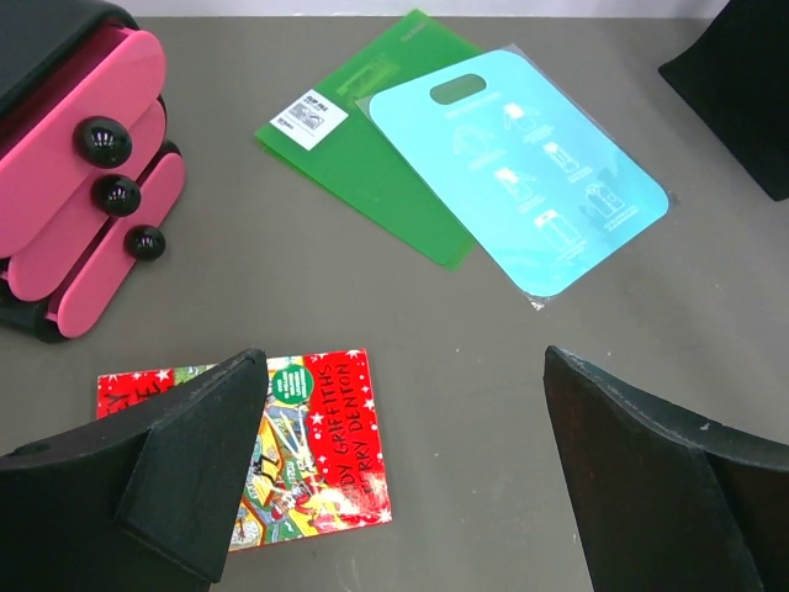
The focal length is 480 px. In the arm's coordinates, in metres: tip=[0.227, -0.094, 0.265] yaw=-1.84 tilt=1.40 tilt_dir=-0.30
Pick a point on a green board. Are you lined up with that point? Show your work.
Green board: pixel (354, 160)
Going straight down, the gripper lands at: (353, 481)
Error right in the image ≈ -0.017 m
Error up in the image ≈ 0.319 m
Image right, in the arm's axes = (cos(yaw), sin(yaw)) = (cos(-1.84), sin(-1.84)) = (-0.266, -0.964)
Image up, in the arm's axes = (-sin(yaw), cos(yaw)) = (0.964, -0.266)
Move = error right · image right + error up · image up = -0.017 · (-0.266, -0.964) + 0.319 · (0.964, -0.266) = (0.312, -0.068) m
Target = tip + move = (0.227, -0.094) + (0.312, -0.068) = (0.539, -0.162) m
Distance to move = √(0.312² + (-0.068)²) = 0.319 m
Lined up (within 0.02 m)? 0.319 ≥ 0.02, so no
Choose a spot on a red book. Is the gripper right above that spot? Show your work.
Red book: pixel (316, 477)
Going straight down, the gripper lands at: (353, 481)
Error right in the image ≈ -0.027 m
Error up in the image ≈ 0.001 m
Image right, in the arm's axes = (cos(yaw), sin(yaw)) = (cos(-1.84), sin(-1.84)) = (-0.266, -0.964)
Image up, in the arm's axes = (-sin(yaw), cos(yaw)) = (0.964, -0.266)
Move = error right · image right + error up · image up = -0.027 · (-0.266, -0.964) + 0.001 · (0.964, -0.266) = (0.008, 0.026) m
Target = tip + move = (0.227, -0.094) + (0.008, 0.026) = (0.235, -0.068) m
Distance to move = √(0.008² + 0.026²) = 0.027 m
Lined up (within 0.02 m)? 0.027 ≥ 0.02, so no
